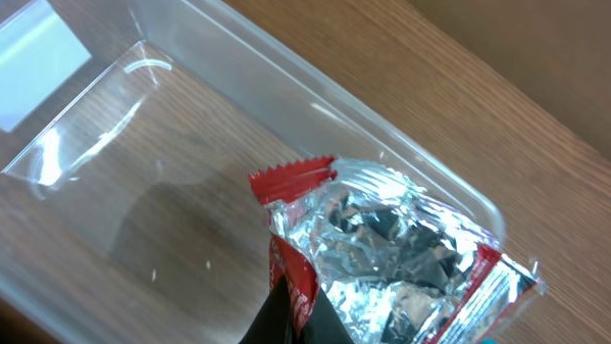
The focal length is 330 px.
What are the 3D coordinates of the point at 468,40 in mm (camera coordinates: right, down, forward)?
(170, -137, 347)

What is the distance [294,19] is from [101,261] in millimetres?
268

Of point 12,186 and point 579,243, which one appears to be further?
point 579,243

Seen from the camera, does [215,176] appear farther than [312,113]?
Yes

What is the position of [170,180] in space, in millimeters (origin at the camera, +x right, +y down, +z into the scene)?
(-109, 7, 265)

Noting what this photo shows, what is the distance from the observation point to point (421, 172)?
0.206 metres

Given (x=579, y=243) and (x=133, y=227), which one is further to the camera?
(x=579, y=243)

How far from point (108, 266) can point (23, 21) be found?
16.9 cm

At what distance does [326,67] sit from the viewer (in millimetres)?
314

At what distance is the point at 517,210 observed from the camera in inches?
12.29

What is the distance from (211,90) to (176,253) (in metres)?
0.140

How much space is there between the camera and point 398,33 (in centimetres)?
33.8

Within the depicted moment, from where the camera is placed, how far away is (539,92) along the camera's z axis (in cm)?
34.3

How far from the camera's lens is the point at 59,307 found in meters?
0.231

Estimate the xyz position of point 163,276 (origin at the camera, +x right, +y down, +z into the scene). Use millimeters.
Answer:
(-107, 79, 247)

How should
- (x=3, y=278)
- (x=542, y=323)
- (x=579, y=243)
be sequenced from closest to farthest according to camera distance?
(x=3, y=278) → (x=542, y=323) → (x=579, y=243)

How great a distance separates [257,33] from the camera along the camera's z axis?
0.679 ft

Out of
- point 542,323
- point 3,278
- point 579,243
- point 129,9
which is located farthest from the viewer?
point 579,243

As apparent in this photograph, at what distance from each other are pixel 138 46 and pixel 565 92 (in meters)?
0.406

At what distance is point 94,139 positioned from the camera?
10.31 inches

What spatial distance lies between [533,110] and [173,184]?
1.178ft

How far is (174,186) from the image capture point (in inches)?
10.40

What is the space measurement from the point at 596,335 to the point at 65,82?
49.7 cm
